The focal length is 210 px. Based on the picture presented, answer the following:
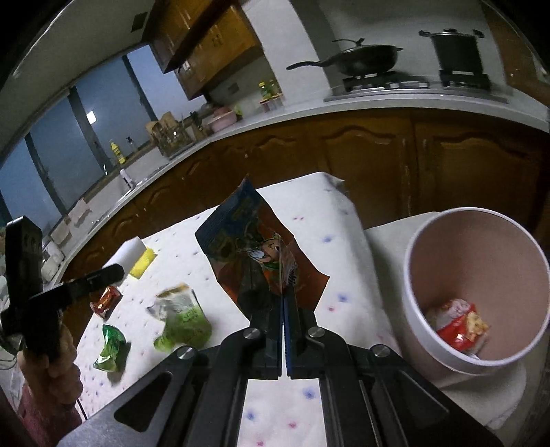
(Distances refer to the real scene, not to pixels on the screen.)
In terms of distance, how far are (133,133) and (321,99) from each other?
1756mm

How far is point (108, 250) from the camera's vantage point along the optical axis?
3.662 feet

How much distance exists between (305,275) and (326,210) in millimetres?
216

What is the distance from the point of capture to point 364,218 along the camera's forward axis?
2.982 ft

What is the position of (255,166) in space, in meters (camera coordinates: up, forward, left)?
(0.427, 1.242, 0.147)

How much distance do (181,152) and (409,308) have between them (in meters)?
1.924

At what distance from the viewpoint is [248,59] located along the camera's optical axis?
1136 mm

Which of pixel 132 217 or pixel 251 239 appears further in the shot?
pixel 132 217

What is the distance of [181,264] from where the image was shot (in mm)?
401

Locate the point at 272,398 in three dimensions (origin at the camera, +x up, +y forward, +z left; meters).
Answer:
(-0.152, 0.156, 0.007)

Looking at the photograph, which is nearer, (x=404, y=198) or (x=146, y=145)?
(x=404, y=198)

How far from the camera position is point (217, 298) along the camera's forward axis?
11.43 inches

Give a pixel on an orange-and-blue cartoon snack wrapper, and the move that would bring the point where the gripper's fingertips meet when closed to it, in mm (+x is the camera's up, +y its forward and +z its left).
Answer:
(254, 251), offset (28, -9, 15)

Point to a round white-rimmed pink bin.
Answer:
[474, 285]

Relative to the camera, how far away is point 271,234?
5.09 inches

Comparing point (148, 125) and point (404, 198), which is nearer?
point (404, 198)

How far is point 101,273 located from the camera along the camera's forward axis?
14.7 cm

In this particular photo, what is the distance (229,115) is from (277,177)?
42.97 inches

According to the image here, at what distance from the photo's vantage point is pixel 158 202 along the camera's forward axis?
130.6 cm
